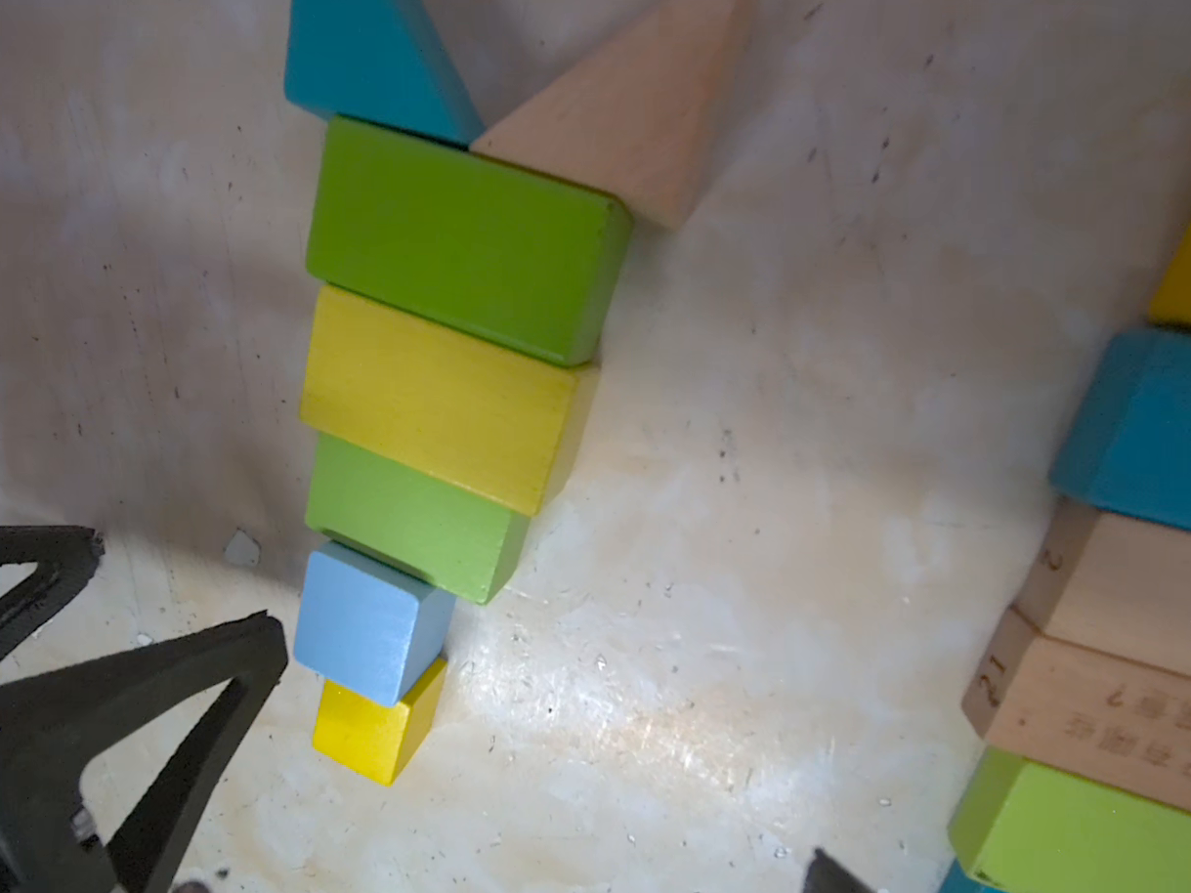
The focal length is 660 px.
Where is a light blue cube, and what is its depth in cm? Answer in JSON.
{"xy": [366, 624], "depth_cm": 16.0}
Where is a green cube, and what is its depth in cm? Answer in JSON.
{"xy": [406, 511], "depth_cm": 15.4}
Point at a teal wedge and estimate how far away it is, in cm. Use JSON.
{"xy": [366, 55], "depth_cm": 13.0}
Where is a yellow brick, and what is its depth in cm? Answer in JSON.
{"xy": [440, 402], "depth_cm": 14.1}
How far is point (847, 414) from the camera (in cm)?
14.5
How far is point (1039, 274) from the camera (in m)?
0.129
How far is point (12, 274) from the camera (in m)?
0.202
